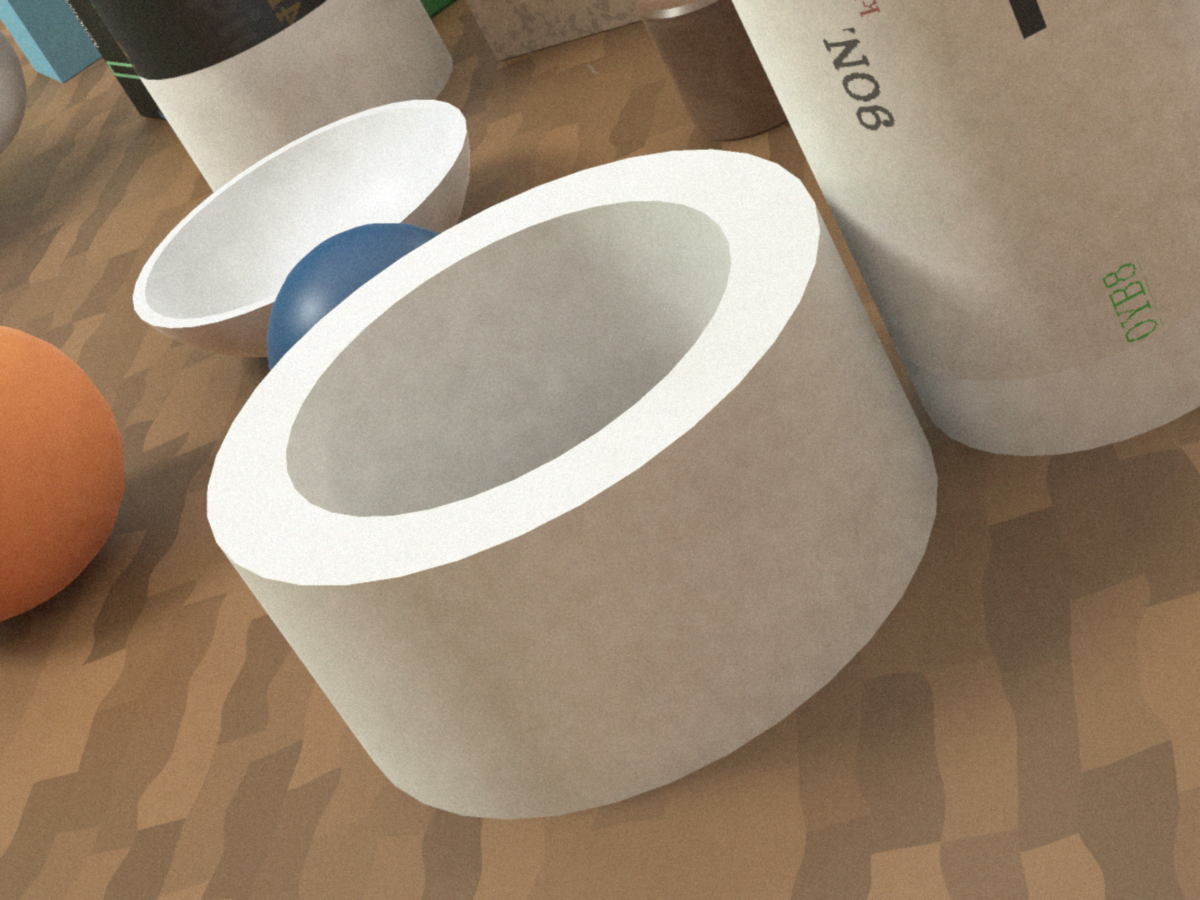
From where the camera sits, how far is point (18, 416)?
1.331ft

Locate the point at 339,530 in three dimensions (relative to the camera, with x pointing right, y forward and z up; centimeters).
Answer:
(-3.7, 30.0, -1.1)

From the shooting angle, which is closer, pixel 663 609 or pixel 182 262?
pixel 663 609

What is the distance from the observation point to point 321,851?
0.326 metres

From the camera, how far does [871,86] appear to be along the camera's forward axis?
28.9 centimetres

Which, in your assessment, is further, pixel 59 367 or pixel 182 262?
pixel 182 262

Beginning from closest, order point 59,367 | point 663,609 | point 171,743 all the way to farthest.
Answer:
point 663,609 → point 171,743 → point 59,367

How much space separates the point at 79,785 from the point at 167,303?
0.472ft

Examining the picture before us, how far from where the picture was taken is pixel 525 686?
0.292 metres

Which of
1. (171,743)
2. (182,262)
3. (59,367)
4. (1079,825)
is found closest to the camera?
(1079,825)

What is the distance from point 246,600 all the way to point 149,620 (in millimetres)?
24

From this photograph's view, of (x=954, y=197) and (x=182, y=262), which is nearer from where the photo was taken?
(x=954, y=197)

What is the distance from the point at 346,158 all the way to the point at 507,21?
0.072 m

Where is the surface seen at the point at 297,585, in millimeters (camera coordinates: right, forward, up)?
(-42, 294, -19)

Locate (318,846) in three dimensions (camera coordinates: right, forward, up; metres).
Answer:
(-0.044, 0.327, -0.061)

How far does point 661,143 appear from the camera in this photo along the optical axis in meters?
0.476

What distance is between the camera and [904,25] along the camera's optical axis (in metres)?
0.281

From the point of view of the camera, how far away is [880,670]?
30.0 cm

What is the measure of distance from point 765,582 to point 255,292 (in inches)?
9.38

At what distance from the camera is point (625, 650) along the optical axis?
0.947 ft

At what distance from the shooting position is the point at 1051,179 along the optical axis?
0.957ft

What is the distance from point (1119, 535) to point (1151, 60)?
0.218 ft

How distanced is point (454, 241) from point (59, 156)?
0.357 metres
